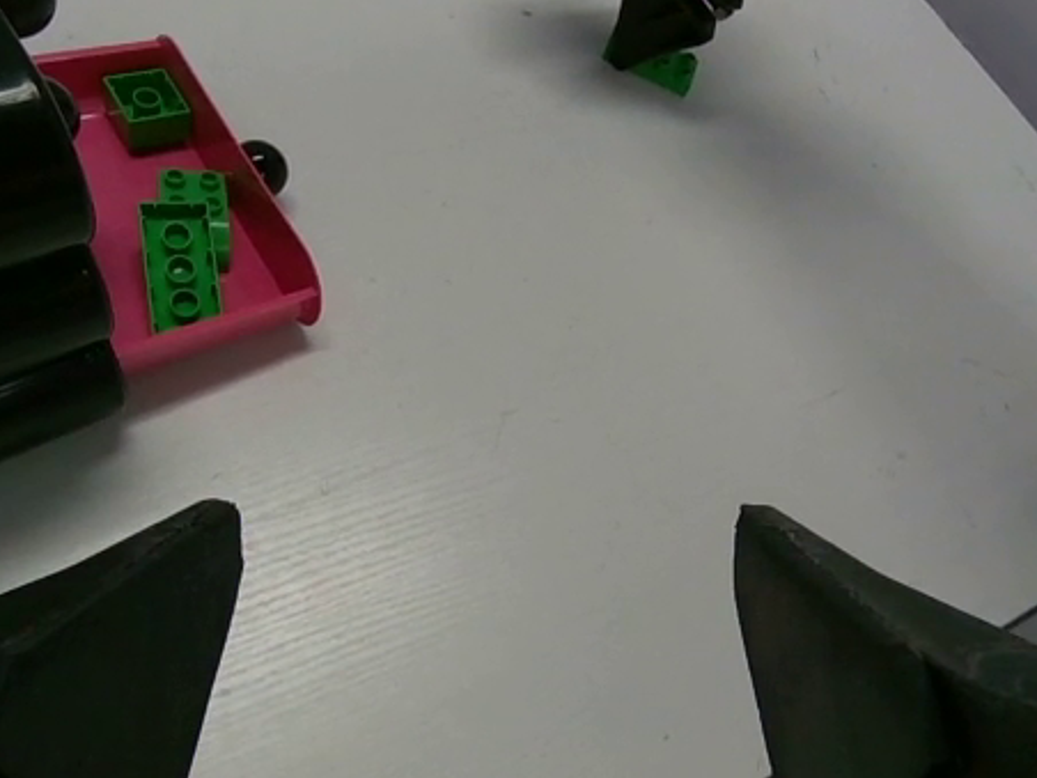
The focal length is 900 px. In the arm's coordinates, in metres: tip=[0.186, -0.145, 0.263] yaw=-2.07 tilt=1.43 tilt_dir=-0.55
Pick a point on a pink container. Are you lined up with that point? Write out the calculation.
Pink container: pixel (269, 288)
Going straight down, the gripper lands at: (311, 771)
Gap right in the image ≈ -0.048 m
Gap up in the image ≈ 0.221 m
Image right, in the arm's axes = (cos(yaw), sin(yaw)) = (cos(-2.07), sin(-2.07)) = (-0.479, -0.878)
Image up, in the arm's axes = (-sin(yaw), cos(yaw)) = (0.878, -0.479)
Move = gap right × image right + gap up × image up = -0.048 × (-0.479, -0.878) + 0.221 × (0.878, -0.479) = (0.217, -0.064) m
Goal = tip + move = (0.186, -0.145) + (0.217, -0.064) = (0.403, -0.209) m
Distance to move = √(0.217² + (-0.064)²) = 0.226 m
Lined up (within 0.02 m)? 0.226 ≥ 0.02, so no
